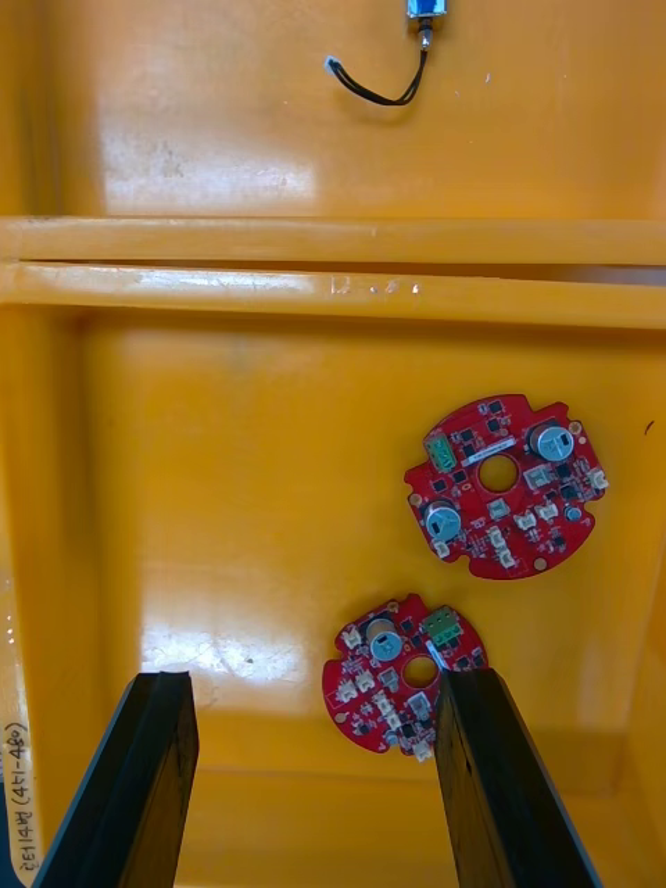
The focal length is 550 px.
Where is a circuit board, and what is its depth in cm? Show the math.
Location: (555, 466)
Edge pixels: (469, 404), (542, 570)
Span in the image = sqrt((542 - 469)^2 + (570 - 404)^2) = 181 px
Real span ≈ 9.0 cm
Depth = focal length * real span / span in the image = 550 * 9.0 / 181 = 27.3 cm
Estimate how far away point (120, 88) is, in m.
0.24
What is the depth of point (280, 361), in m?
0.27
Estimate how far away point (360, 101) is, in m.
0.24
